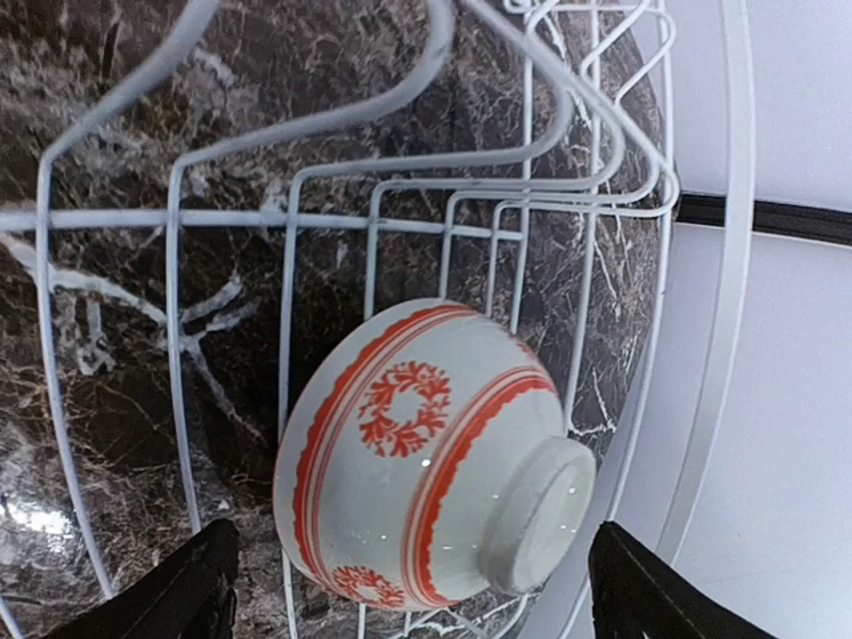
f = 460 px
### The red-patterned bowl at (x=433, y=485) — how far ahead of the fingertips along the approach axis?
approx. 1.7 centimeters

